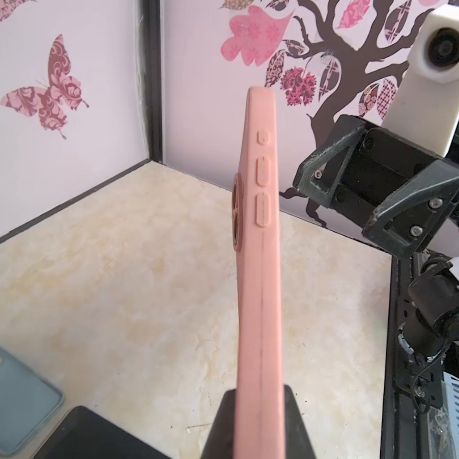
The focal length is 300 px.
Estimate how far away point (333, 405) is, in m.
0.43
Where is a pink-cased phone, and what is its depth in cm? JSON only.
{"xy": [259, 422], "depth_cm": 6.1}
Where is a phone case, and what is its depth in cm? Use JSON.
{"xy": [5, 401], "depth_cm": 36.4}
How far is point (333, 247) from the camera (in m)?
0.71
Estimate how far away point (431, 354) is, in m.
0.48
